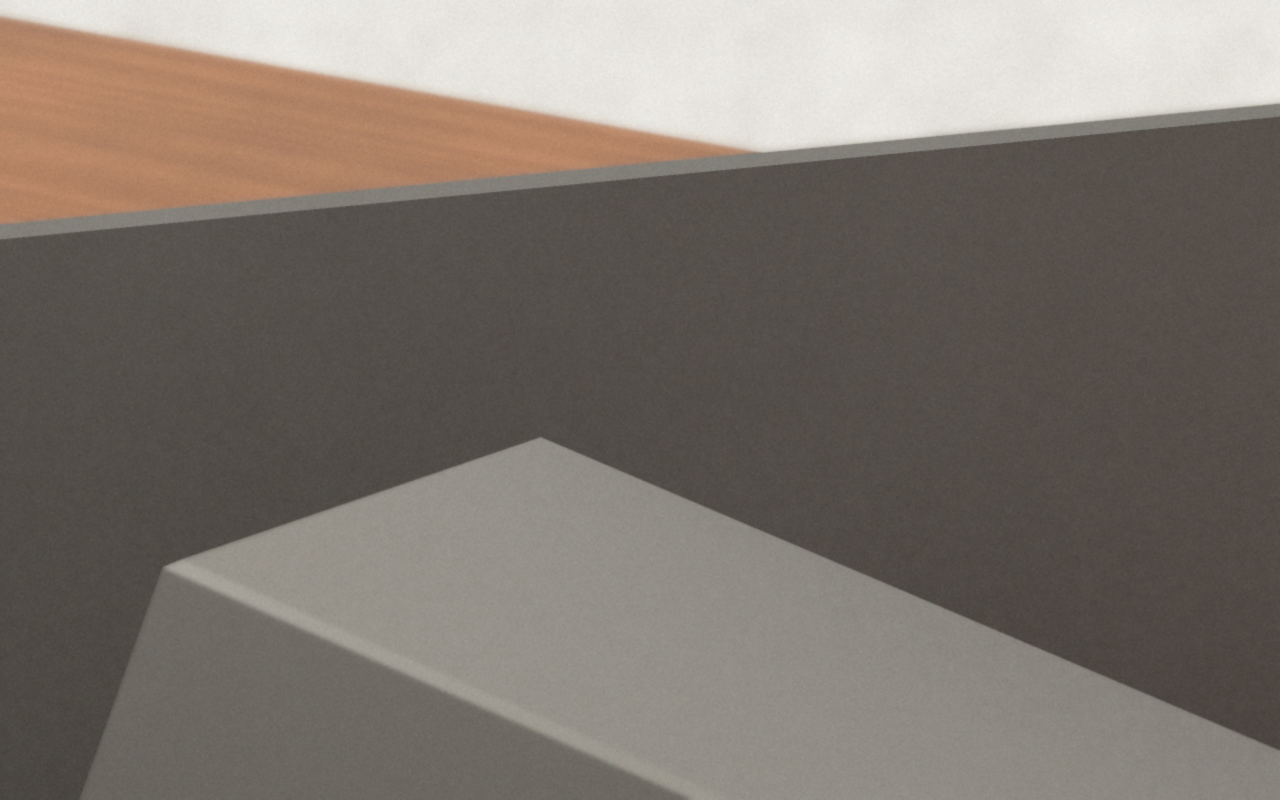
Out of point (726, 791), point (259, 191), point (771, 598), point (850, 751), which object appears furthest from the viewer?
point (259, 191)

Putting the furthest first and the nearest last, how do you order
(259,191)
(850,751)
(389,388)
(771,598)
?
(259,191) → (389,388) → (771,598) → (850,751)

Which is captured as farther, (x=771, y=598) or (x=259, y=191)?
(x=259, y=191)

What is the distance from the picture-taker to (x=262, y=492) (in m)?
0.487

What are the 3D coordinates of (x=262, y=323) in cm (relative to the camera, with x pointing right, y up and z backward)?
(-3.5, 0.7, -48.3)

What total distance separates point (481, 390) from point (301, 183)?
44.6 cm

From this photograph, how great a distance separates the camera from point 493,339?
19.32 inches

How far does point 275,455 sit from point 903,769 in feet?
0.443

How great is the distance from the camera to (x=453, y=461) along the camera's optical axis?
0.493 meters

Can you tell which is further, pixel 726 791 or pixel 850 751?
pixel 850 751

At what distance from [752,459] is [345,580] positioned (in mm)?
149

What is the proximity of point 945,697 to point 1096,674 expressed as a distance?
0.030 meters

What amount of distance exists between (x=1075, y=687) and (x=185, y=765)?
0.292 ft

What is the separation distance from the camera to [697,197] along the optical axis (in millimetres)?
493

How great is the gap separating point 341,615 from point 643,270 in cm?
14.9

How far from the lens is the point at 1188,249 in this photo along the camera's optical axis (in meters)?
0.513

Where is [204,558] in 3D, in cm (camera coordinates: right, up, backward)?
(-2.9, -1.1, -35.0)

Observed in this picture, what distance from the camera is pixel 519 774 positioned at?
1.122 feet

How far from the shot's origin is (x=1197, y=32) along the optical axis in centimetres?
283.4

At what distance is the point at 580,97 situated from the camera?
2.877 metres

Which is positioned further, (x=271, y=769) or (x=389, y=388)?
(x=389, y=388)

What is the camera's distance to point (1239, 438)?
0.521 metres

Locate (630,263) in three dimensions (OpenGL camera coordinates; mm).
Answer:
(-1, 13, -493)
